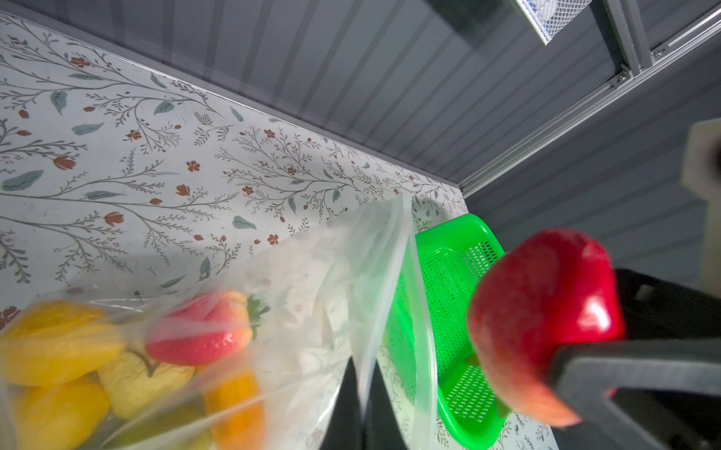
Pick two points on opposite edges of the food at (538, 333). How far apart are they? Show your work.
Physical size ≈ 6.9 cm
Edges: (504, 401), (589, 237)
Size in the image = √((589 - 504)² + (401 - 237)²) = 185 px
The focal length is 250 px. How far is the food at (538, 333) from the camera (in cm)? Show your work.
Depth = focal length × physical size / size in the image = 250 × 6.9 / 185 = 9.3 cm
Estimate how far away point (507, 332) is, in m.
0.098
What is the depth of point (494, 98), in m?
0.576
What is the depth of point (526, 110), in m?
0.624
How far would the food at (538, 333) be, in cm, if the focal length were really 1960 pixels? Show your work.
Depth = focal length × physical size / size in the image = 1960 × 6.9 / 185 = 73.1 cm
